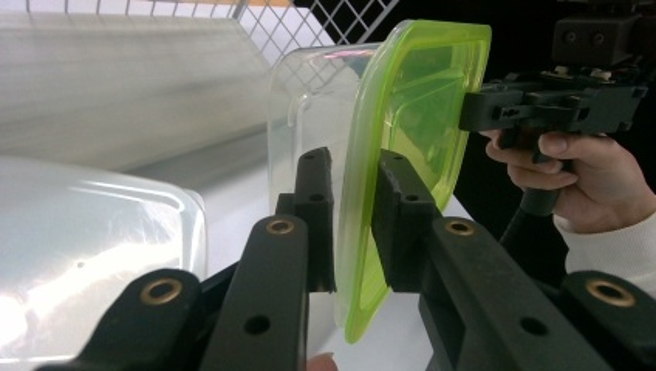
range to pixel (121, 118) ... 0.273 m
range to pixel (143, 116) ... 0.285 m
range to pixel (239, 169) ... 0.335 m
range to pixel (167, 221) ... 0.201 m
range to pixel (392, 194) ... 0.086 m
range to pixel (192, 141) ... 0.303 m
